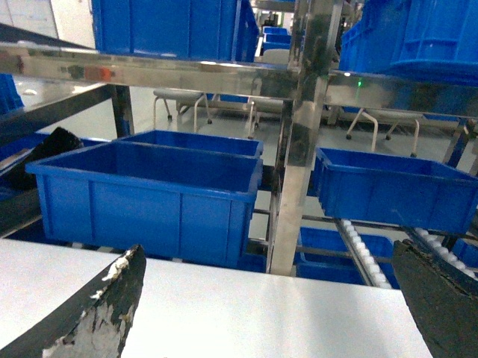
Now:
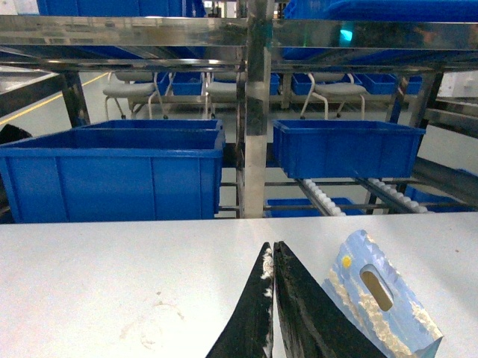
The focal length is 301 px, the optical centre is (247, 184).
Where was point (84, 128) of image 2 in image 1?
[125, 141]
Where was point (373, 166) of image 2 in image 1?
[422, 216]
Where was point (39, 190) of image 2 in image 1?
[70, 210]
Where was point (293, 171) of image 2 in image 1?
[331, 210]
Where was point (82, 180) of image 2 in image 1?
[111, 207]
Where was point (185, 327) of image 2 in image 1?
out of view
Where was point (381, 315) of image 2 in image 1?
out of view
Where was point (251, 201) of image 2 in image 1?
[280, 257]
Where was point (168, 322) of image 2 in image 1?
out of view
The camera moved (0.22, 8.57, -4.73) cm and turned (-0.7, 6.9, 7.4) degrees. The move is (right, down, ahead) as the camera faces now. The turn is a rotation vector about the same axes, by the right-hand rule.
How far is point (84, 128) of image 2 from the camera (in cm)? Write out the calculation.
Match in image 1: (125, 141)
Lens distortion: small
With the camera's turn undone = (125, 141) rotated by (0.7, -6.9, -7.4) degrees = (75, 154)
Parallax in y = 154 - 128 = 26 px
Pixels from centre = 154 - 184 = -30 px
Depth = (focal length * move down - pixels from centre * move ahead) / parallax = (301 * 8.57 - (-30) * (-4.73)) / 26 = (2579.57 - 141.9) / 26 = 2437.67 / 26 = 93.8 cm
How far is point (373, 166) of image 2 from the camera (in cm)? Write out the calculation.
Match in image 1: (422, 216)
Lens distortion: small
With the camera's turn undone = (422, 216) rotated by (0.7, -6.9, -7.4) degrees = (379, 191)
Parallax in y = 191 - 166 = 25 px
Pixels from centre = 191 - 184 = 7 px
Depth = (focal length * move down - pixels from centre * move ahead) / parallax = (301 * 8.57 - 7 * (-4.73)) / 25 = (2579.57 - (-33.11)) / 25 = 2612.68 / 25 = 104.5 cm
